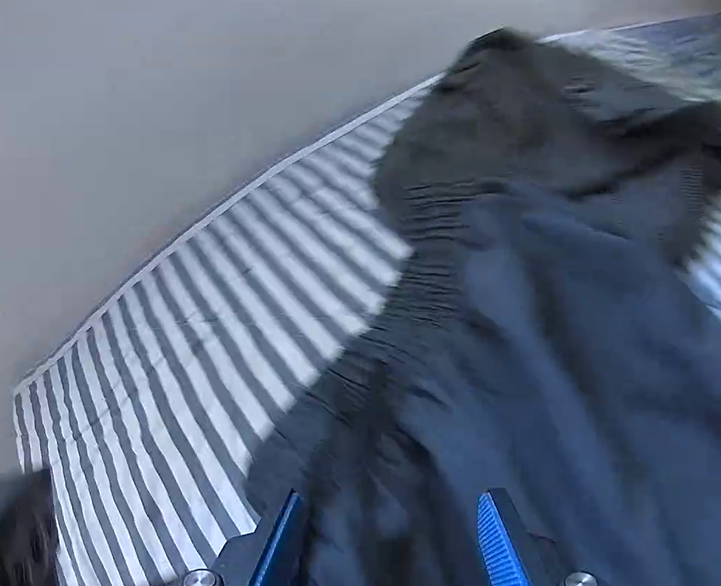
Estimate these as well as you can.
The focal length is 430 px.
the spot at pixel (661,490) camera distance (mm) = 145
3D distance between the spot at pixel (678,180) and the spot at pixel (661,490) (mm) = 216
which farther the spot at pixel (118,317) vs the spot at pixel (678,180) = spot at pixel (118,317)
